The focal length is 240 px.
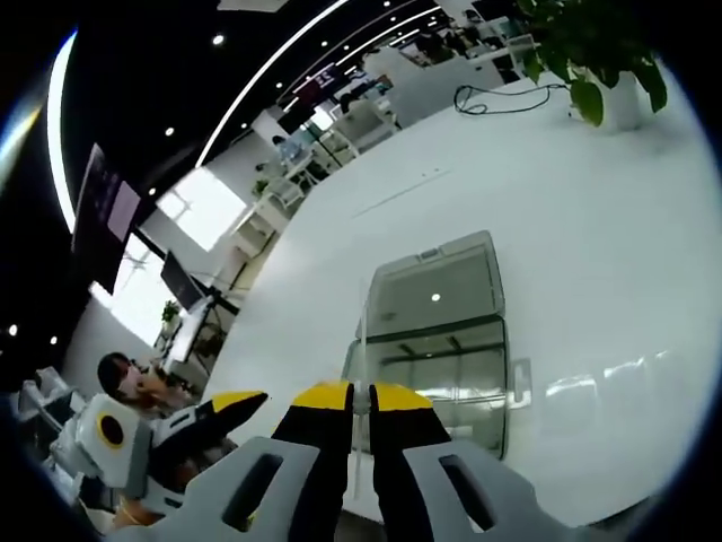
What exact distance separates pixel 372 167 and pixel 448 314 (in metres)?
0.709

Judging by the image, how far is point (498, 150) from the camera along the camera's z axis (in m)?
0.373

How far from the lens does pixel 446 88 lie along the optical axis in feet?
2.501

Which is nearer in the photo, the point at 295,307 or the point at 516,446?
the point at 516,446

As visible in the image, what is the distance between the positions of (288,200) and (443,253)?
143.61 inches

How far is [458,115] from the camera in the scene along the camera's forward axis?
632 millimetres

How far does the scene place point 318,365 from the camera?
0.333 metres

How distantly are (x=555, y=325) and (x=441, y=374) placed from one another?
0.395ft

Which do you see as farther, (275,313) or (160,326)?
(160,326)

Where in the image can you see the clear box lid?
(434, 282)

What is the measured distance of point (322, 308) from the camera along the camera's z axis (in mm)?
423

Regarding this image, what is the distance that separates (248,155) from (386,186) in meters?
6.245

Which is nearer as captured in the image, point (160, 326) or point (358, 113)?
point (358, 113)

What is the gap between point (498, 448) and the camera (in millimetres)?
130

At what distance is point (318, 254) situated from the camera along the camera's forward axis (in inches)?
23.08

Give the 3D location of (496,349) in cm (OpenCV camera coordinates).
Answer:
(12.5, 6.7, 18.9)

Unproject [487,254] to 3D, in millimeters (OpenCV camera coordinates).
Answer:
(130, -23, 222)

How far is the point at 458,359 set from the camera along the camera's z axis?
209 mm
